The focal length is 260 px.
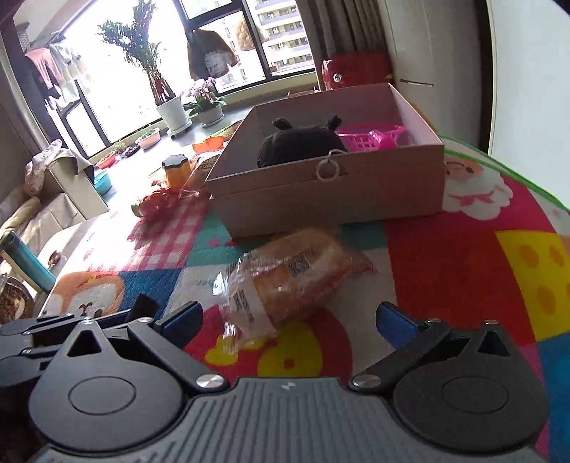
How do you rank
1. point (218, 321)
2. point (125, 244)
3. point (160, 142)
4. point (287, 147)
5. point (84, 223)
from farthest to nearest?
point (160, 142) → point (84, 223) → point (125, 244) → point (287, 147) → point (218, 321)

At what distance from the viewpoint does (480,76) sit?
2.121 feet

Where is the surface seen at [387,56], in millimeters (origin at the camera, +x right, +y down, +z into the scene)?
(359, -674, 762)

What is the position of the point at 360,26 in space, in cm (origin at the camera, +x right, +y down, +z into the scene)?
(28.5, -85.8, 79.2)

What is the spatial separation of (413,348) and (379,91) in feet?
1.15

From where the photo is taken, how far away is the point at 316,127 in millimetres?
239

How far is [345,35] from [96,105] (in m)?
3.51

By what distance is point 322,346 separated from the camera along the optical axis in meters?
0.16

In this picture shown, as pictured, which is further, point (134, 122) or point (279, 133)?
point (134, 122)

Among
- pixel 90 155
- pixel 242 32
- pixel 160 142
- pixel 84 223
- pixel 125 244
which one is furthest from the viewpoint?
pixel 90 155

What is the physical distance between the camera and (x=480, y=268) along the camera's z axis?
0.16 m

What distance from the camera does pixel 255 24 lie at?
2.12m

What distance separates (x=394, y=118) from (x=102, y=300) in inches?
17.46

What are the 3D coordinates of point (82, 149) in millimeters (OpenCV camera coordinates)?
(-3300, -1444, 3132)

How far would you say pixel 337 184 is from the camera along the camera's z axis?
204 millimetres

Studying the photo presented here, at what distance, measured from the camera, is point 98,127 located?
2.86 m

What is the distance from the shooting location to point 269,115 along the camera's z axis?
35.0 centimetres

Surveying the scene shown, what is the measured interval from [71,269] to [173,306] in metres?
0.28

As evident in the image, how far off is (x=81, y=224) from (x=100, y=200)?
1.02 meters

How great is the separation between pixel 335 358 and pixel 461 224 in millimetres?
152

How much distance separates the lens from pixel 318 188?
20.8 cm

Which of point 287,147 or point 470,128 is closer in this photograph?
point 287,147

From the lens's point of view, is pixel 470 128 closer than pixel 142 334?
No
